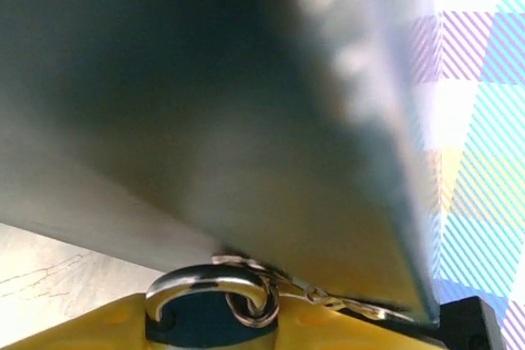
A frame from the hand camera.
How do I reposition the tool tip sideways and up or down so it's aimed at the padlock seen at (212,314) in millimetres? Format: JSON Use signs: + is right and up.
Answer: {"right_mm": 0, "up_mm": 8}
